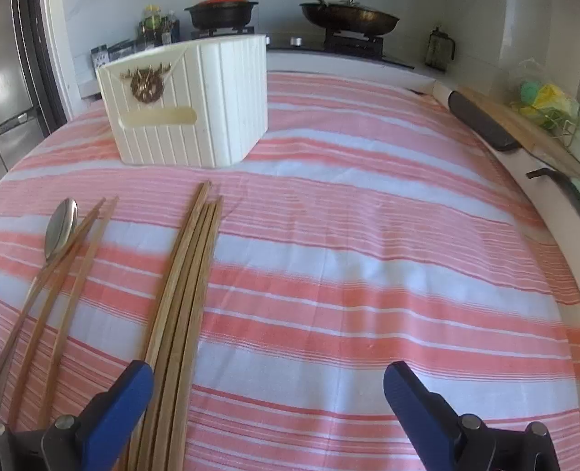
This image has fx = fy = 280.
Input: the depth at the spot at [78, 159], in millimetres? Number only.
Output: 304
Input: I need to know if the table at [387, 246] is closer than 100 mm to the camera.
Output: no
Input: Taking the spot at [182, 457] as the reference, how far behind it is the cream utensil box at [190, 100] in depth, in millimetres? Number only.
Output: 125
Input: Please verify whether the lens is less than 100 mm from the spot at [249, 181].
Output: no
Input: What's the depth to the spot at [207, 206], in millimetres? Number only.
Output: 217
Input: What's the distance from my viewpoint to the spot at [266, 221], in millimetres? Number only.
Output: 210
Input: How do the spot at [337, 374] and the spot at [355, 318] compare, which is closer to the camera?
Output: spot at [337, 374]
